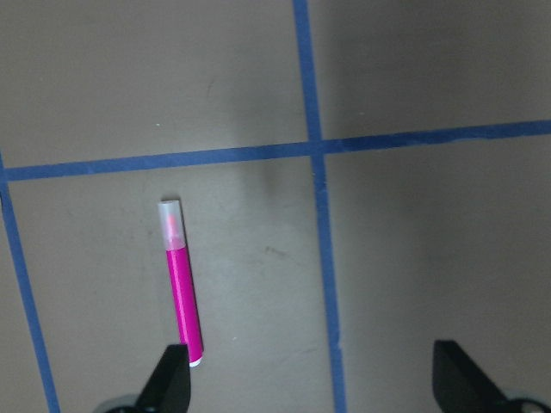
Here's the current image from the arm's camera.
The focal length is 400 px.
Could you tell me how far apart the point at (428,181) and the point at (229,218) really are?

137 mm or so.

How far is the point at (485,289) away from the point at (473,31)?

~169 mm

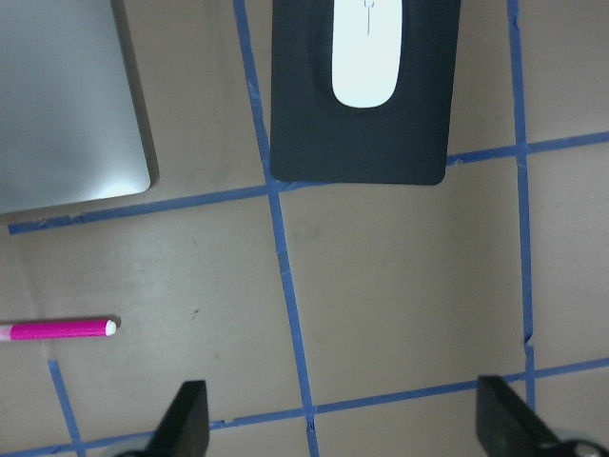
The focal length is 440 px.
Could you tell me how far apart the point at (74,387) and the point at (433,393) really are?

373 mm or so.

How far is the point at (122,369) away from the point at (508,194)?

~423 mm

